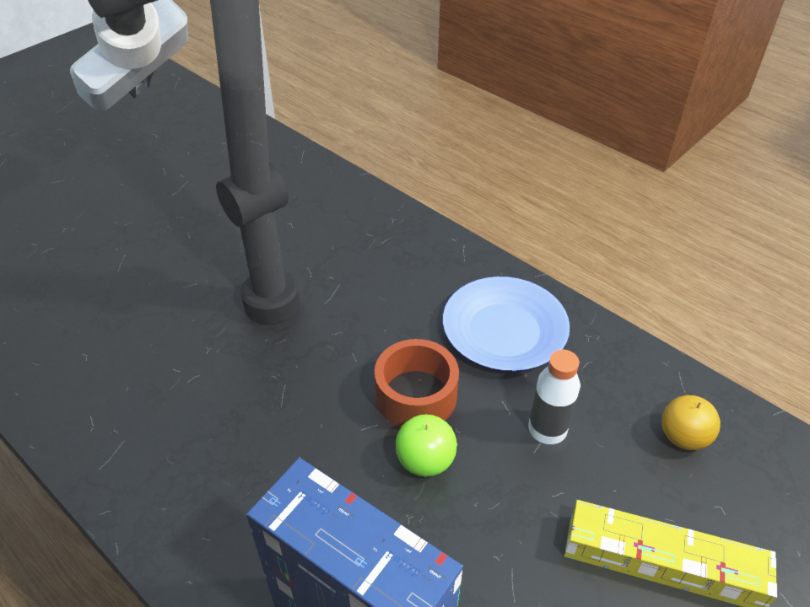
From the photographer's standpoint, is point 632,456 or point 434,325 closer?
point 632,456

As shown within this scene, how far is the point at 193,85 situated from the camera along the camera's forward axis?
1.377 metres

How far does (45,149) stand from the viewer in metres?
1.239

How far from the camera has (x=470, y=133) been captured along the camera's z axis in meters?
2.382

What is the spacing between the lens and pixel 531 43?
2316 mm

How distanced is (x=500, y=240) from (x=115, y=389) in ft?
4.304

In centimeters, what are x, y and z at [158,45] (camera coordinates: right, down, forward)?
(-28.9, -30.2, 88.4)

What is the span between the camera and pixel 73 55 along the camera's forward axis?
4.765 ft

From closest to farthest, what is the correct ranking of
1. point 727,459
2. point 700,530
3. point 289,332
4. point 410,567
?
point 410,567 < point 700,530 < point 727,459 < point 289,332

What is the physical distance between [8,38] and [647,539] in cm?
141.9

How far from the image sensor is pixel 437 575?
0.524 meters

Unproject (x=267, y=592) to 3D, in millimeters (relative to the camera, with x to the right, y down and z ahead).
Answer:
(-134, 281, 734)

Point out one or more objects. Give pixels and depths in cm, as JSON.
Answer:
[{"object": "box", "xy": [672, 555], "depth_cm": 72.2}]

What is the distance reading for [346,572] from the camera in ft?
1.723

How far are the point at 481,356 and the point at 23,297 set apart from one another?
613 millimetres

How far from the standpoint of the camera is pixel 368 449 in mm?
846

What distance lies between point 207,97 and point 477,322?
0.705 m

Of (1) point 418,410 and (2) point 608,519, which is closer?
(2) point 608,519
